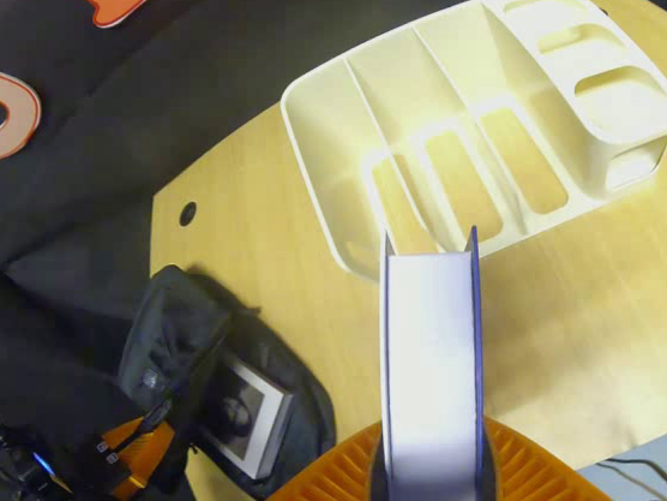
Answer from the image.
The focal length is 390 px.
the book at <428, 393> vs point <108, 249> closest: The book at <428, 393>
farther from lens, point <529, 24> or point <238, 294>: Point <238, 294>
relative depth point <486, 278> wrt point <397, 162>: -104 mm
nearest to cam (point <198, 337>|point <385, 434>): Point <385, 434>
